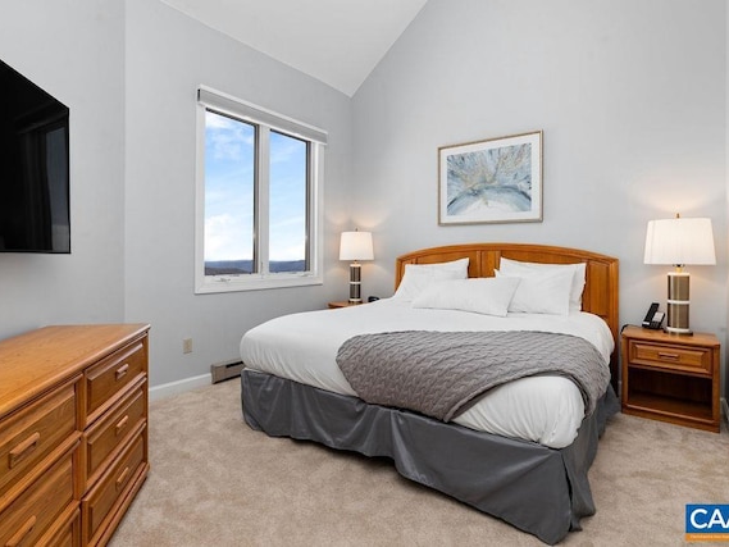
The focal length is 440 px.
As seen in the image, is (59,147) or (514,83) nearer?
(59,147)

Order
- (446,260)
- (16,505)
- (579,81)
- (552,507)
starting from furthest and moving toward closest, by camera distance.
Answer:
(446,260)
(579,81)
(552,507)
(16,505)

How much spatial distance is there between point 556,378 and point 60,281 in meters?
2.50

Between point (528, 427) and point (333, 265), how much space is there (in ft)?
10.8

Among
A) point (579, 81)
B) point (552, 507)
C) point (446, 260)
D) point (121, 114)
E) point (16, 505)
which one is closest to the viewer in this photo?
point (16, 505)

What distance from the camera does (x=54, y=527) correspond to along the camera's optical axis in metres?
1.26

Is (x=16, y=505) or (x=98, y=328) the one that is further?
(x=98, y=328)

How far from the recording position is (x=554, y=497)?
159 centimetres

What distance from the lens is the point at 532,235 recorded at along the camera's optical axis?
3683 mm

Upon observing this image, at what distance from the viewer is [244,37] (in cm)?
366

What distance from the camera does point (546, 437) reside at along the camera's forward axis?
160 cm

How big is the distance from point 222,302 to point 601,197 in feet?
10.2

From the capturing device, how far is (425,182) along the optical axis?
4290mm

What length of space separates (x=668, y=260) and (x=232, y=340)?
3.25 m

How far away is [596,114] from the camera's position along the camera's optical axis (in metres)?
3.37

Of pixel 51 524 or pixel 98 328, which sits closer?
pixel 51 524

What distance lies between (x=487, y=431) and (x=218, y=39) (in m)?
3.49

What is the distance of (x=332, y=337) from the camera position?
2.32 meters

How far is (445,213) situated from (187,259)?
2.31 metres

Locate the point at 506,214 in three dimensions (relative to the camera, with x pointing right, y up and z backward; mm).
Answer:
(1235, 511, -3794)

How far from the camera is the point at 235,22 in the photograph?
11.5ft

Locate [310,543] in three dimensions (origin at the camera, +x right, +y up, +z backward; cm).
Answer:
(-20, -99, -160)

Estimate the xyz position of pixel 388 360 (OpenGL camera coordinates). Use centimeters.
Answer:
(11, -41, -205)
